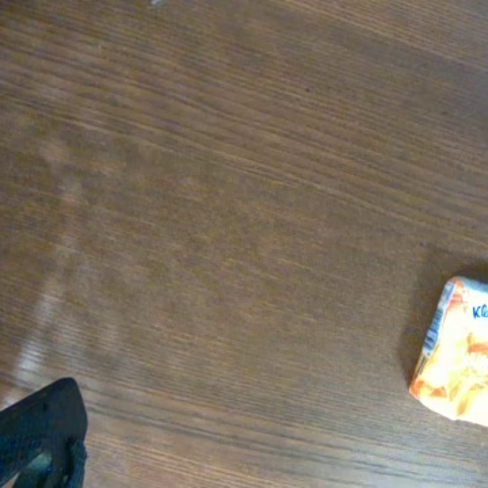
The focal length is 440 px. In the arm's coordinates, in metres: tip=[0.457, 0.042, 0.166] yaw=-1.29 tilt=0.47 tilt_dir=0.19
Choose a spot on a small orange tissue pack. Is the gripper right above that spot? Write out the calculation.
Small orange tissue pack: pixel (485, 320)
Spot straight below the gripper: (289, 304)
Offset right in the picture ≈ 0.110 m
Offset up in the picture ≈ -0.006 m
Picture right, in the arm's axes = (cos(yaw), sin(yaw)) = (cos(-1.29), sin(-1.29)) = (0.277, -0.961)
Picture up, in the arm's axes = (-sin(yaw), cos(yaw)) = (0.961, 0.277)
Move = offset right × picture right + offset up × picture up = 0.110 × (0.277, -0.961) + (-0.006) × (0.961, 0.277) = (0.025, -0.107) m
Goal = tip + move = (0.457, 0.042) + (0.025, -0.107) = (0.482, -0.065) m
Distance to move = √(0.025² + (-0.107)²) = 0.110 m
Lined up (within 0.02 m)? 0.110 ≥ 0.02, so no
